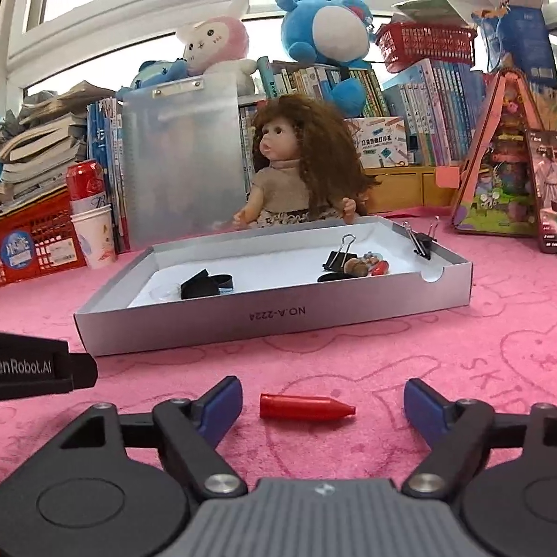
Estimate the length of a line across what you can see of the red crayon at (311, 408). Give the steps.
Actual size ≈ 4.5 cm
Endpoints: (259, 405), (355, 411)
Size in the image = √((355 − 259)² + (411 − 405)²) = 96 px
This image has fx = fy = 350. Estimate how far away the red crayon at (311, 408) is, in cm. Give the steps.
Distance from the camera = focal length × actual size / size in the image = 350 × 4.5 / 96 = 16.4 cm
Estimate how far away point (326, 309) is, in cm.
23.9
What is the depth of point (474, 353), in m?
0.20
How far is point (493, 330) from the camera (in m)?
0.23
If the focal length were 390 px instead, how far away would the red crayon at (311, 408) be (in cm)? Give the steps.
Distance from the camera = focal length × actual size / size in the image = 390 × 4.5 / 96 = 18.3 cm
